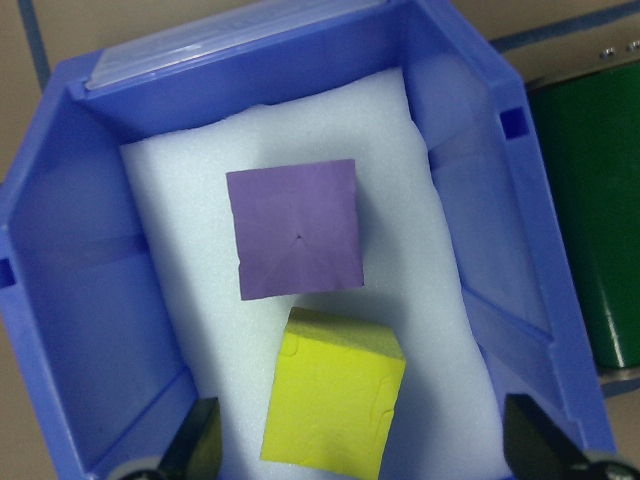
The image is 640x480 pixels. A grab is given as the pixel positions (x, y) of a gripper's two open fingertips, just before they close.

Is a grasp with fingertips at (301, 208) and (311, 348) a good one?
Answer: No

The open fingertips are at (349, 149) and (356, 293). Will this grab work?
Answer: Yes

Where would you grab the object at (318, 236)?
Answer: [[226, 234], [378, 220]]

